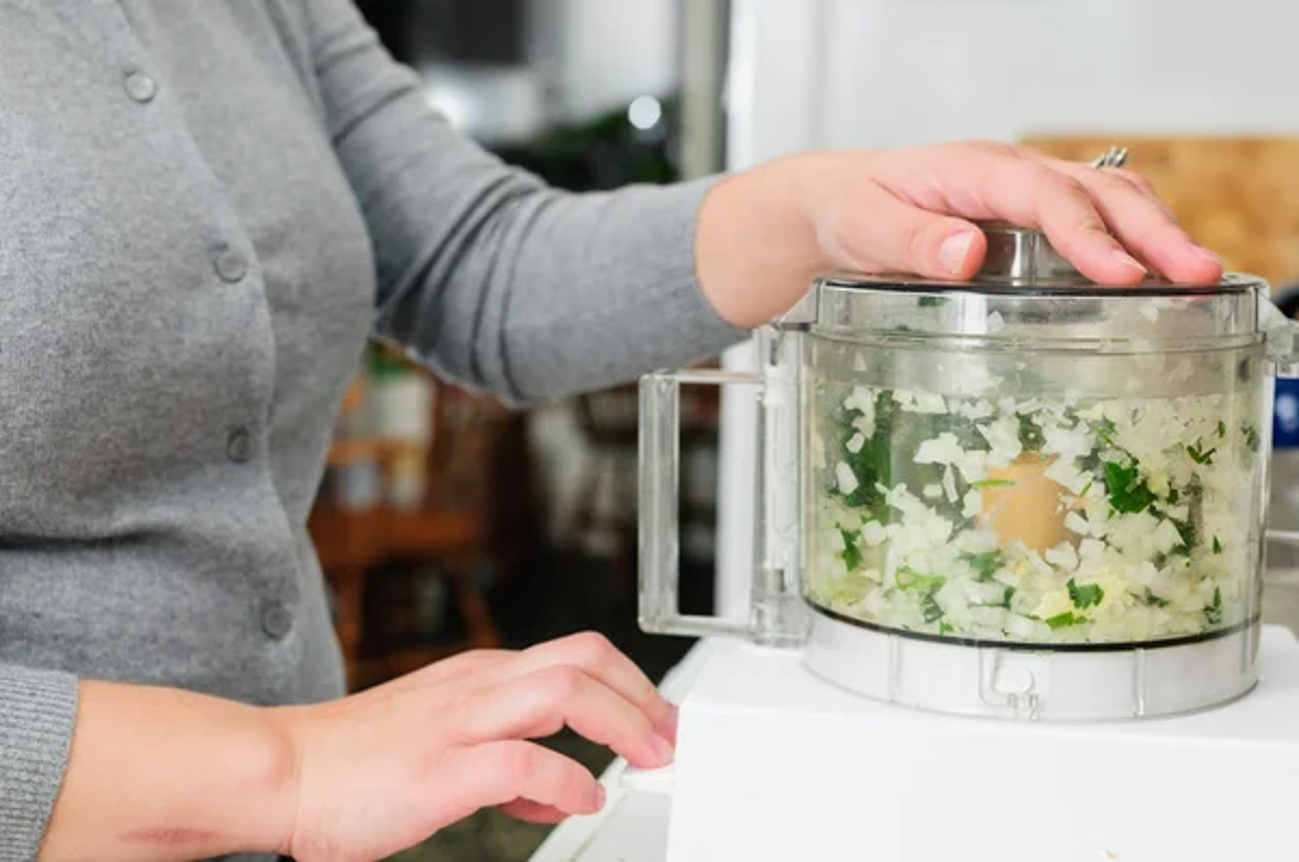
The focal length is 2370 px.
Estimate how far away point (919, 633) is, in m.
0.87
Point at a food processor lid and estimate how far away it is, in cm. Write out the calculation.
Pixel: (1038, 304)
Opposite edges: (778, 321), (1271, 308)
Size in the image = sqrt((1271 - 778)^2 + (321 - 308)^2) = 493 px
Physical size ≈ 18.0 cm
Distance from the camera = focal length * physical size / size in the image = 2370 * 18.0 / 493 = 86.5 cm
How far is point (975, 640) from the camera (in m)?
0.86
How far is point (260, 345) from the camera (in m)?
1.05
